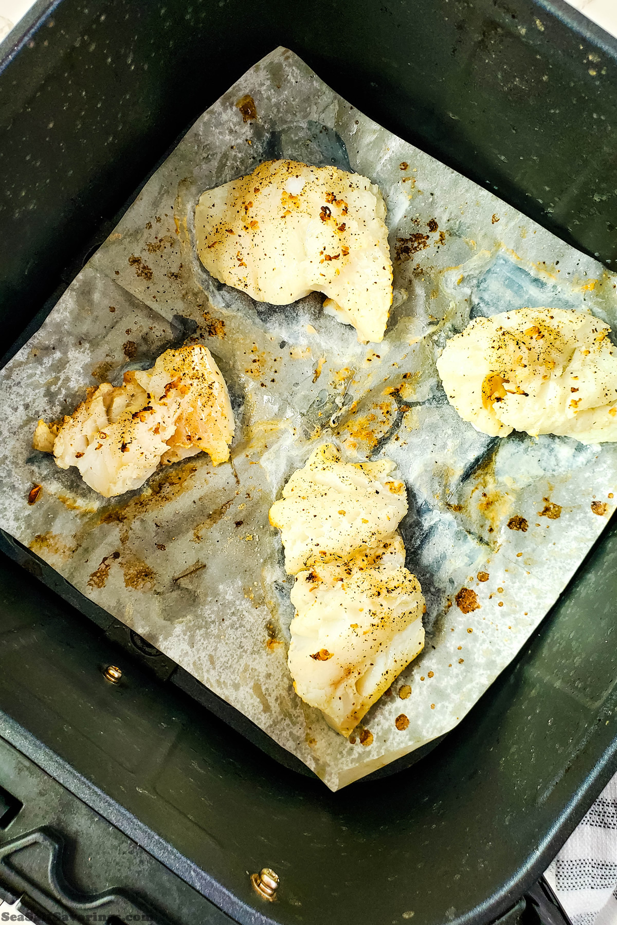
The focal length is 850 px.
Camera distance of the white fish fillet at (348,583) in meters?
0.36 m.
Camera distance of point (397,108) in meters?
0.37 m.
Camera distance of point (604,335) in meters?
0.36 m.
